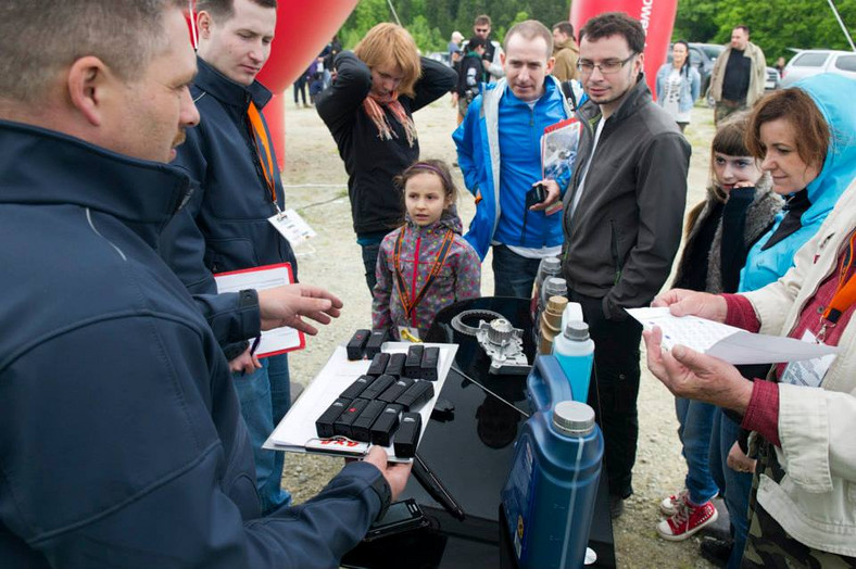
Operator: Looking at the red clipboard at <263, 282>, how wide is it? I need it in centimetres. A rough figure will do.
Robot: 22
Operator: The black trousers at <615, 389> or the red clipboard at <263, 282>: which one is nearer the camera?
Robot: red clipboard
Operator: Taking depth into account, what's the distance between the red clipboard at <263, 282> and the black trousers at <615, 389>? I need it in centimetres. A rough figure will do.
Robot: 121
